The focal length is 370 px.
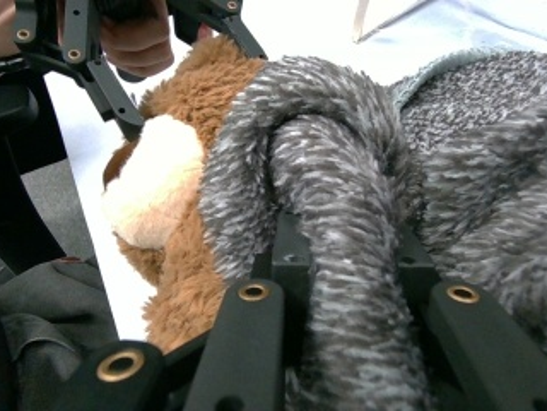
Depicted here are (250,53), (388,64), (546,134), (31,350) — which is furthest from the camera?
(388,64)

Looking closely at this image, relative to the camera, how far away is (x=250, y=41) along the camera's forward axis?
194mm

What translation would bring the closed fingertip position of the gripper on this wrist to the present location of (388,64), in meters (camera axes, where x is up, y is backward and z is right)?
(0.141, -0.228, 0.092)

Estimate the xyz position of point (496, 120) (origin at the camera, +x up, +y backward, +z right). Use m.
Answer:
(0.022, -0.091, 0.057)

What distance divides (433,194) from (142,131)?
0.131 metres

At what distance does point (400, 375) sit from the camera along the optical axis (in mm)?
64

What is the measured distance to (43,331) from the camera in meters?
0.312

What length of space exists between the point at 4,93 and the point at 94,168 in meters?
0.195

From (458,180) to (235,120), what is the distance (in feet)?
0.191

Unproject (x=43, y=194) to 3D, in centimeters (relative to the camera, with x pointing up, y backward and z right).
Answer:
(4.6, -158.4, -94.2)

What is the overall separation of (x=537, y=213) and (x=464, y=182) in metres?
0.018

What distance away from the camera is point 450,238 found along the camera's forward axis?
9.5 centimetres

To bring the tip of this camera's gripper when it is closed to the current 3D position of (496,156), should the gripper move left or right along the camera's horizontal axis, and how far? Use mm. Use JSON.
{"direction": "right", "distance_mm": 38}

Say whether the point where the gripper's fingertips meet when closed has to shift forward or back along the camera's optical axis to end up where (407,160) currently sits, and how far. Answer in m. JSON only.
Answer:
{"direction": "back", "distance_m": 0.018}

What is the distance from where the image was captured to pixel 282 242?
0.081 m

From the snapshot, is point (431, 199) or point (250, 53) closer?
point (431, 199)

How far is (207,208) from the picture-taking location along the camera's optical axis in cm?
9.6

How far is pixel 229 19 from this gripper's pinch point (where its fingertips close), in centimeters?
14.4

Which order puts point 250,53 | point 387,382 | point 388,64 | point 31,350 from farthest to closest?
point 388,64 > point 31,350 > point 250,53 > point 387,382

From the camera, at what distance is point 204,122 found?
0.169m

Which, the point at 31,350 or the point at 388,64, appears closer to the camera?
the point at 31,350

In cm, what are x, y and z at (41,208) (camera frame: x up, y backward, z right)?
(-1.0, -152.5, -91.4)

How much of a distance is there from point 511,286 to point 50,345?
1.095 feet

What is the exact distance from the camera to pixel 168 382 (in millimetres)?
63

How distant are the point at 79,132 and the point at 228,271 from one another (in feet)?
1.199

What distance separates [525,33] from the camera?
317mm

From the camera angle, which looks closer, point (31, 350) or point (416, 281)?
point (416, 281)
